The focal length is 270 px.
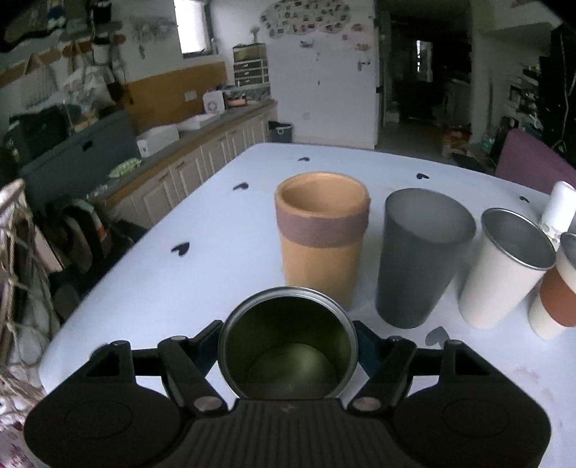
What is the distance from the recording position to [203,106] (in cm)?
231.3

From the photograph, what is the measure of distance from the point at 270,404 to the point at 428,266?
16.3 centimetres

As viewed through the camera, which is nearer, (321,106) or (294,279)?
(294,279)

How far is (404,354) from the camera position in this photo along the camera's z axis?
86 mm

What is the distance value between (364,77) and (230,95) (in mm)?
1370

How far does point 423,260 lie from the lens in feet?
0.573

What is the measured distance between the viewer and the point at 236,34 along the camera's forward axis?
6.871 feet

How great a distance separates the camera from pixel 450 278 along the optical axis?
192 millimetres

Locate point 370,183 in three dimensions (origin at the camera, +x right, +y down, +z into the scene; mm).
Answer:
(150, -145, 459)

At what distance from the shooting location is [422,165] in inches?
20.37

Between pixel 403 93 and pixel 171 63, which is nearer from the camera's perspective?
pixel 171 63

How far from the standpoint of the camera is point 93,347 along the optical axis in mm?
240

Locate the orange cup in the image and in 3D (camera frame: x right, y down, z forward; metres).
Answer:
(322, 238), at (0.025, -0.017, 0.187)

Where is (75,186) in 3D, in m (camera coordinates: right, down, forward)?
(-1.101, -0.399, 1.036)

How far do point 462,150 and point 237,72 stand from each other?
2.481 m

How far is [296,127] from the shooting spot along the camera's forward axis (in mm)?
2735

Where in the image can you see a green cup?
[288, 346]

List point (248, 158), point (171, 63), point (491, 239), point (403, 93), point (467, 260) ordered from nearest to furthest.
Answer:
point (491, 239), point (467, 260), point (248, 158), point (171, 63), point (403, 93)

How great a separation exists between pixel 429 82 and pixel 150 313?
4.572 meters
